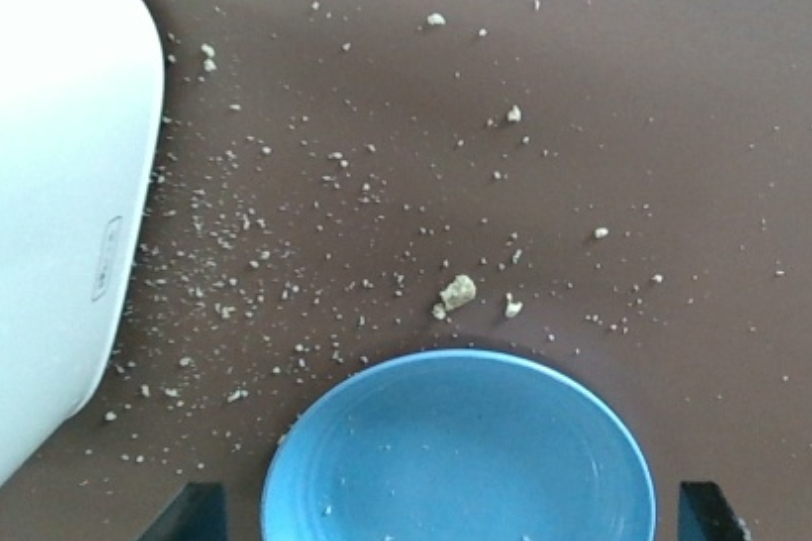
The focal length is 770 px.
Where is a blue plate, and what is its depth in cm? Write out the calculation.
Position in the image: (460, 502)
Edges: (262, 512), (654, 512)
Apparent size = 654 − 262 = 392 px
Real size ≈ 19.5 cm
Distance from the camera = focal length × real size ÷ apparent size = 770 × 19.5 ÷ 392 = 38.3 cm
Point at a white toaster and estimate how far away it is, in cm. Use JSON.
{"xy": [10, 50], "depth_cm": 22.2}
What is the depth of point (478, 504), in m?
0.40
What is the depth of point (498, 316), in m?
0.38
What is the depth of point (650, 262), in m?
0.37
